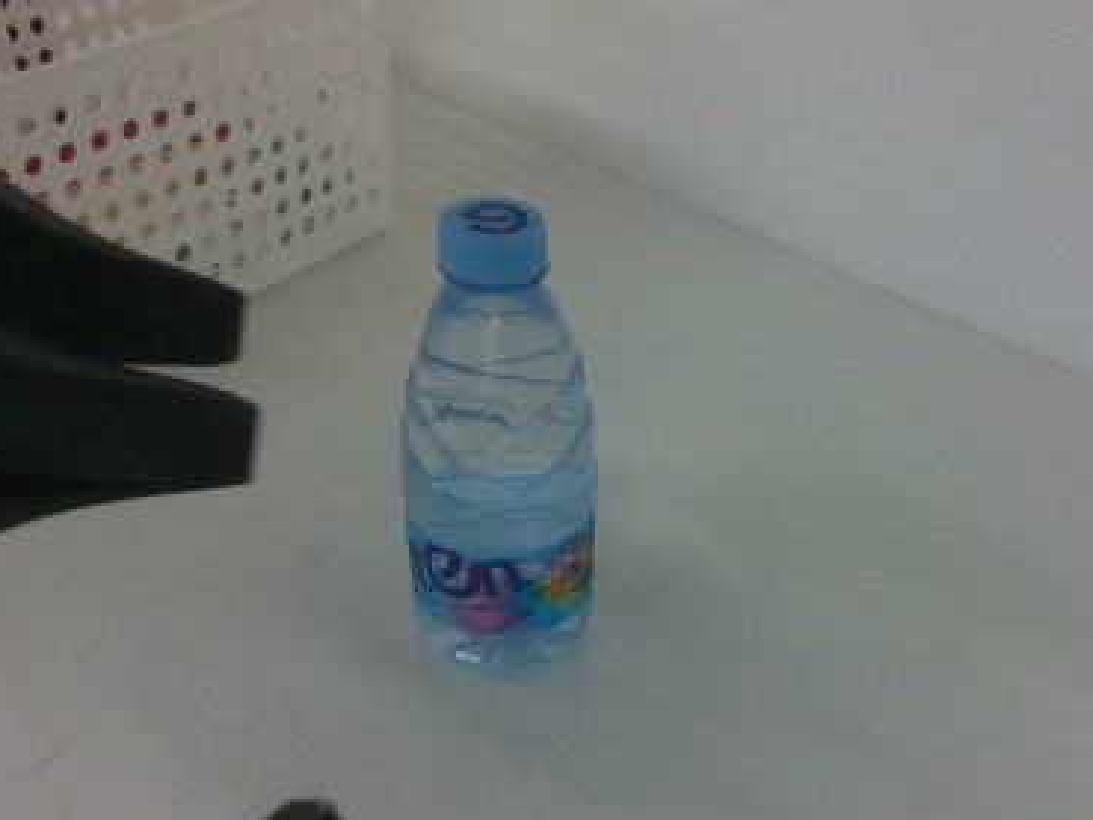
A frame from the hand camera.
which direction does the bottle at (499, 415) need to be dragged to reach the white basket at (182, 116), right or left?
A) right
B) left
B
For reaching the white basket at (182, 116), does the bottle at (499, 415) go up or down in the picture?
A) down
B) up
B
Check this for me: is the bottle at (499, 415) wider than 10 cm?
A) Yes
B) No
B
